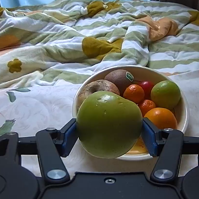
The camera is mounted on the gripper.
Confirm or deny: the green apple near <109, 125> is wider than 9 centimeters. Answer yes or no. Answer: no
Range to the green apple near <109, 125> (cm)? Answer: The camera is 11.2 centimeters from the green apple near <109, 125>.
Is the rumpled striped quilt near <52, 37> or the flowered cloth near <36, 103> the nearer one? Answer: The flowered cloth.
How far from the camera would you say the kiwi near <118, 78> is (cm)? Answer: Depth: 32.2 centimeters.
